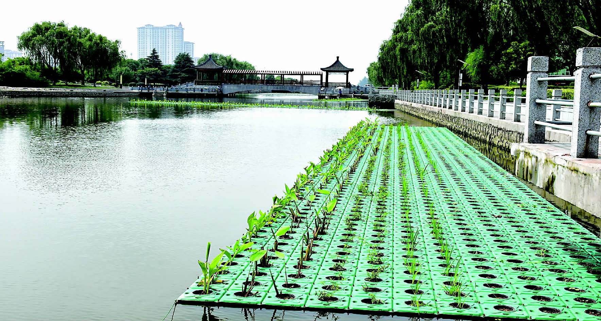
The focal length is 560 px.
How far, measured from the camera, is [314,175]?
27.2 feet

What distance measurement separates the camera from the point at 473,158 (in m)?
11.0

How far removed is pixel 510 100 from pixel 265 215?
25.8m

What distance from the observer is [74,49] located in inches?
2235

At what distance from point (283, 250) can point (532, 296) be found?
6.33 feet

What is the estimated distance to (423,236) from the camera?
503 cm

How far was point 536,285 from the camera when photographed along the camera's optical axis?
3.79 metres

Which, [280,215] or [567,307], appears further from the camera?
[280,215]

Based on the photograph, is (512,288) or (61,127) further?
(61,127)

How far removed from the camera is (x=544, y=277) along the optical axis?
3953 millimetres

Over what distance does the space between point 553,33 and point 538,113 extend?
15.8m

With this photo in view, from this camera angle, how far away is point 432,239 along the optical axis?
491cm

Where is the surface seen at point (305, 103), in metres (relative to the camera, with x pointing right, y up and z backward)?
(0.42, 5.25, -50.97)

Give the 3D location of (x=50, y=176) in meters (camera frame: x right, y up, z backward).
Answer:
(-3.94, -0.25, -8.76)

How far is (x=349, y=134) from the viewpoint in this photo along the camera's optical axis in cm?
1530

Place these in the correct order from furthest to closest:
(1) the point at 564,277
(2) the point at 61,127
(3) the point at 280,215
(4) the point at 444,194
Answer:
1. (2) the point at 61,127
2. (4) the point at 444,194
3. (3) the point at 280,215
4. (1) the point at 564,277

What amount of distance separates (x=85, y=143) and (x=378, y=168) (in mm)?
7714

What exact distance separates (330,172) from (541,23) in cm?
1445

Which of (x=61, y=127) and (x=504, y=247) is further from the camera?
(x=61, y=127)

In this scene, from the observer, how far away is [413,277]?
3.76m

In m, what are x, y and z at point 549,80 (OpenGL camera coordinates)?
(2.29, 0.73, -5.11)

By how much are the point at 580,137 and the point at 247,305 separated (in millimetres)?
3074

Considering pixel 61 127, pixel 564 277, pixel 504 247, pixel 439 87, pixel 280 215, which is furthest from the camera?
pixel 439 87
